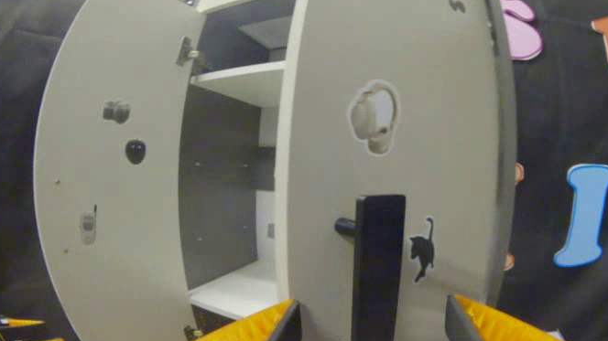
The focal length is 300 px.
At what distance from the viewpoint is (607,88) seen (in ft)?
1.343

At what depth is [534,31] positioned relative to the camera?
1.627 ft

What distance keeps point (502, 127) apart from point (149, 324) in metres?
0.612

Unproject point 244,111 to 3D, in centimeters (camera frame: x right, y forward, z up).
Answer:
(-14.4, 67.9, 15.9)

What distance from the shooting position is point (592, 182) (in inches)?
17.59

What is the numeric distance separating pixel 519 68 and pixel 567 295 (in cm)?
70.4

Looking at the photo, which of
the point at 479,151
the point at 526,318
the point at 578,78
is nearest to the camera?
the point at 479,151

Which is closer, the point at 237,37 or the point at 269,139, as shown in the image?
the point at 237,37

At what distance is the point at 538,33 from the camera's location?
0.491 m

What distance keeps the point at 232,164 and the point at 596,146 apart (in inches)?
34.73

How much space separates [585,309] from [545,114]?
643 mm

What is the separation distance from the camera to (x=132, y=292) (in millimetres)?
367

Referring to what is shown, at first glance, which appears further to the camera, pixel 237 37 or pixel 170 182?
pixel 237 37

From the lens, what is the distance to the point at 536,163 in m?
0.521

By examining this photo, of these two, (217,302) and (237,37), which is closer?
(217,302)

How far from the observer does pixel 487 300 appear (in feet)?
0.868

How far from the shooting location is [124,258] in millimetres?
366

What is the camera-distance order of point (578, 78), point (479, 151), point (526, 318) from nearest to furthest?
point (479, 151) < point (578, 78) < point (526, 318)

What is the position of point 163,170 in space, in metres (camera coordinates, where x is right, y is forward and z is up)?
(-0.238, 0.453, 0.002)

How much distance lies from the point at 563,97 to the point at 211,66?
31.53 inches

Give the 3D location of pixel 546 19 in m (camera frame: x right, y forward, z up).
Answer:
(0.600, 0.476, 0.478)

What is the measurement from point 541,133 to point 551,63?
21.6 centimetres

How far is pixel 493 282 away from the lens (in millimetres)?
264
